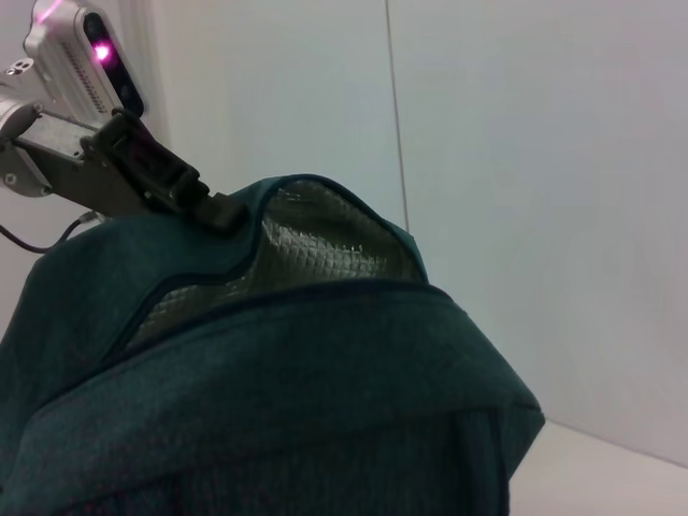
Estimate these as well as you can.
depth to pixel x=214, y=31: 88 centimetres
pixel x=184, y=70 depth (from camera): 99 centimetres
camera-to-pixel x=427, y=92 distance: 55 centimetres
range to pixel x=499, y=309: 53 centimetres
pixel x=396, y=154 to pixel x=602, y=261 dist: 22 centimetres
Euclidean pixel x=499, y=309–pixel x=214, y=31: 57 centimetres
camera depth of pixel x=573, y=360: 49 centimetres
